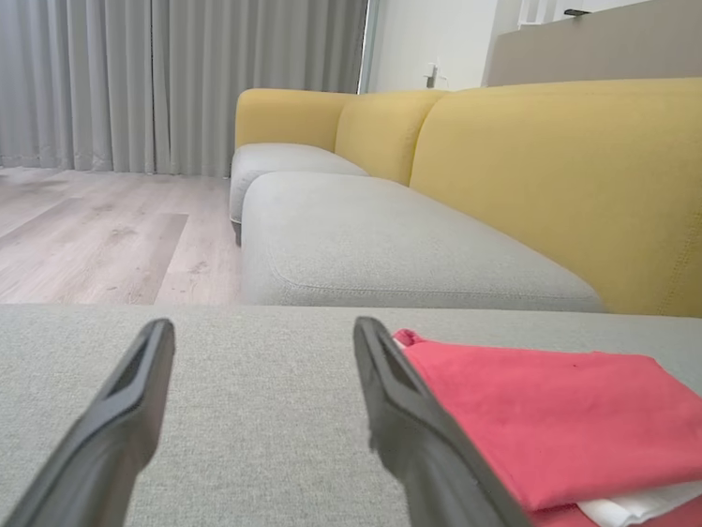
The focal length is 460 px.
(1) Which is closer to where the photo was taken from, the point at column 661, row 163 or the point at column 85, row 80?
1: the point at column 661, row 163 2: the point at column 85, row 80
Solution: 1
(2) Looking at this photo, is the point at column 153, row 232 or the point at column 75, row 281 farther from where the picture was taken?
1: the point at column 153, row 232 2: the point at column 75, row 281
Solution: 1
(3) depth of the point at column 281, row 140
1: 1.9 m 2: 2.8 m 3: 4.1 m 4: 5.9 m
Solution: 2
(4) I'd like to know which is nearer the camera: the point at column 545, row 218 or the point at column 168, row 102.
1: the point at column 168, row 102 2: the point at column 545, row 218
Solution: 2
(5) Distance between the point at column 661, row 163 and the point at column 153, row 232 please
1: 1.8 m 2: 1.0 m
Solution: 1
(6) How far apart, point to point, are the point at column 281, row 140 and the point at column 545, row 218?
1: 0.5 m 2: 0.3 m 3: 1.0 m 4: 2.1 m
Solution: 4
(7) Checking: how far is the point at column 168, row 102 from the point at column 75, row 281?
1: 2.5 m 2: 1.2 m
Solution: 1
